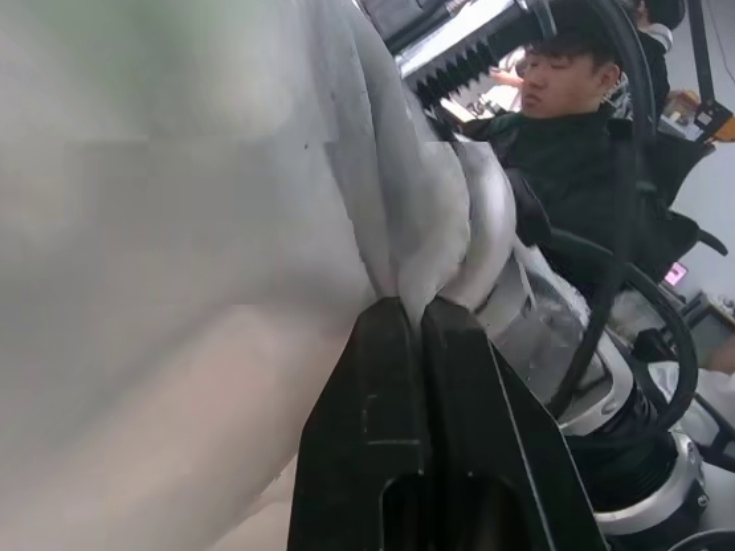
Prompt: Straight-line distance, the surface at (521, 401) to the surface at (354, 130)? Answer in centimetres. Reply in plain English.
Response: My estimate is 5.5 cm.

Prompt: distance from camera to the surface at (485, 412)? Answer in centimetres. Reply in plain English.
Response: 6.4 cm or so.

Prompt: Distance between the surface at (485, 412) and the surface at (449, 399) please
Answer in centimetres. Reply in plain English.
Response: Approximately 0.5 cm.

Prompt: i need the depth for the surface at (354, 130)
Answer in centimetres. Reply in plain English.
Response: Close to 9.4 cm.

